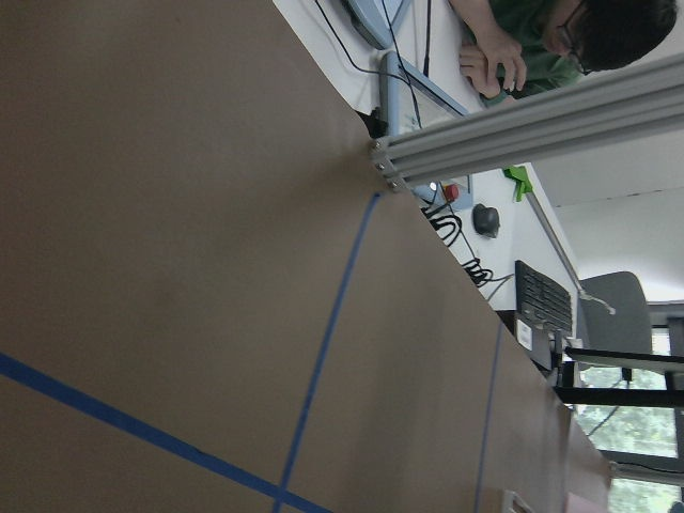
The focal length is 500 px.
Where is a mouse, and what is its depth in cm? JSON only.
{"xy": [485, 216], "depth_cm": 107.7}
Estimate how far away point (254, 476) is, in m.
0.416
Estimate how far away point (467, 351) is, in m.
0.758
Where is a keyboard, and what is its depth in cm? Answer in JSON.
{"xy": [542, 299], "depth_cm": 133.3}
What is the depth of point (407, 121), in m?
0.843
